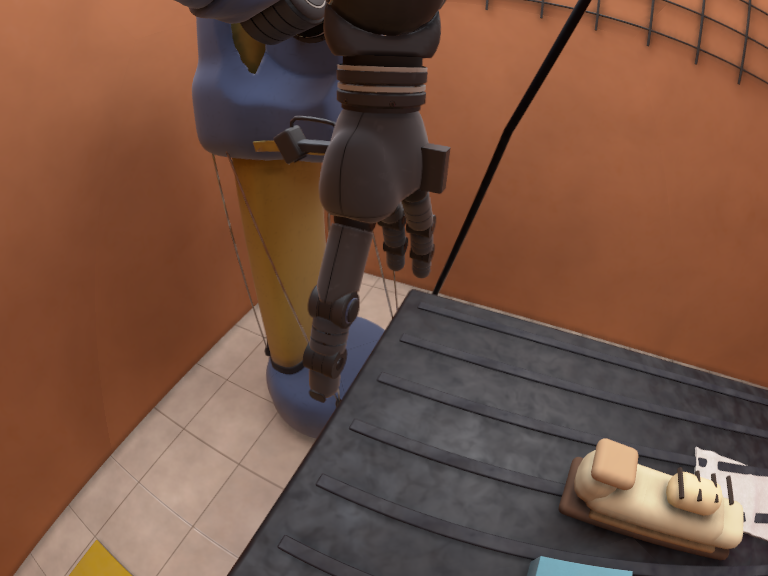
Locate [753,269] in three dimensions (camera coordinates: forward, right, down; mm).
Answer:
(1151, 1814, -91)

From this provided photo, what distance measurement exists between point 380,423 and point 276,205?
0.64m

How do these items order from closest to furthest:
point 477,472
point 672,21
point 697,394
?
point 477,472 → point 697,394 → point 672,21

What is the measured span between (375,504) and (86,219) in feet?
3.71

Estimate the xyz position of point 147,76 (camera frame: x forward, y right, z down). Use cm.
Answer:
(89.7, -78.0, -69.8)

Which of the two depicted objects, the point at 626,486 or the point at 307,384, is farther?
the point at 307,384

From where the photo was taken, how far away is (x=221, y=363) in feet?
5.09

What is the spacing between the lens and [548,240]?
1.60m

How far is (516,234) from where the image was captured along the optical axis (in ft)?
5.43

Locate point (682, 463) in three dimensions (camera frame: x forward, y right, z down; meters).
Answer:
(0.433, 0.513, 0.302)

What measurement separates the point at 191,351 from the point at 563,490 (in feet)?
5.08

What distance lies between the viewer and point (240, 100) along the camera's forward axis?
0.66 meters

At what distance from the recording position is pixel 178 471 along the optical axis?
1.10 metres

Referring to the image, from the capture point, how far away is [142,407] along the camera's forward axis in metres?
1.25

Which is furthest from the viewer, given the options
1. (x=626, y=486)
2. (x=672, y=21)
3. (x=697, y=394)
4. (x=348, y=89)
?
(x=672, y=21)

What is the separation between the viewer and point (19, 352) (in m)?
0.70

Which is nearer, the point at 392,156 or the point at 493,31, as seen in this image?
the point at 392,156

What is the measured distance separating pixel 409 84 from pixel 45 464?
60.30 inches

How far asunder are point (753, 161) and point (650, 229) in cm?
62.7

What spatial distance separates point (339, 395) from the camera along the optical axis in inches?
45.78

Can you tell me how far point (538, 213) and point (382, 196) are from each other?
1535 millimetres

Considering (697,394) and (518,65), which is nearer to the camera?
(697,394)

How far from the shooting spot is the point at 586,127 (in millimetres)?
1251
